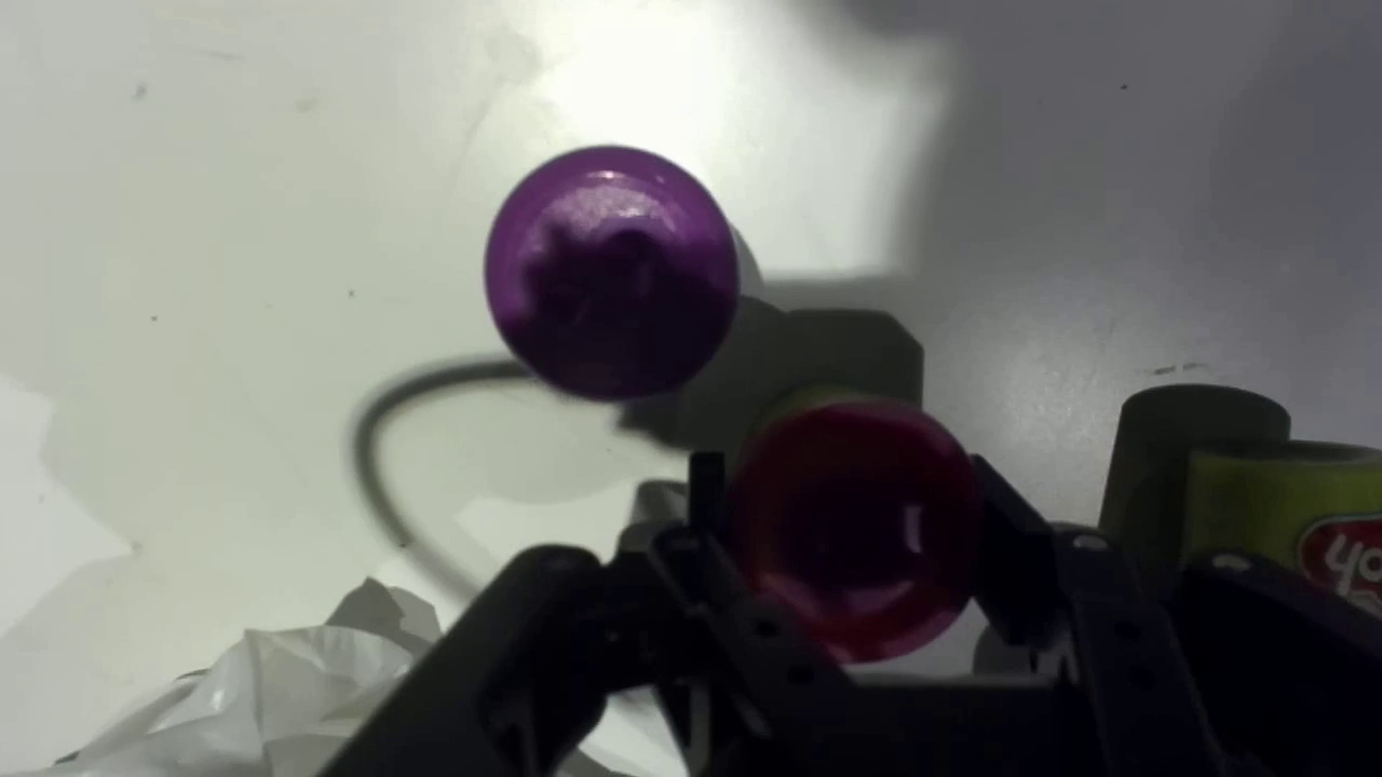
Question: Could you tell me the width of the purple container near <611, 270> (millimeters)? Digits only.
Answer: 45

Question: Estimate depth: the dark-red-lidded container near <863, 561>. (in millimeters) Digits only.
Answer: 147

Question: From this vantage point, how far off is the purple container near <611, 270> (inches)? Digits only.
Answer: 5.4

